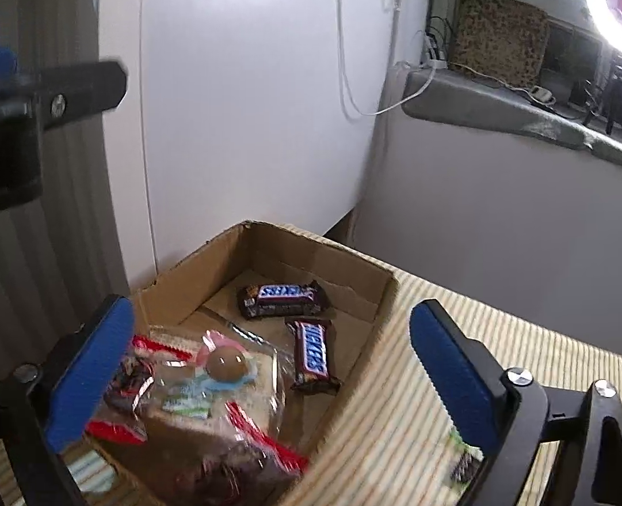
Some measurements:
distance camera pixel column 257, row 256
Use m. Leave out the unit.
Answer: 0.365
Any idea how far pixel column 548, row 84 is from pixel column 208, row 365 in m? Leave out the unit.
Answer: 1.371
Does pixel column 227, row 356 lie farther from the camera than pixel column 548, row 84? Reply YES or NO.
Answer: NO
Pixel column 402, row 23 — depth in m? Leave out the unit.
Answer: 0.644
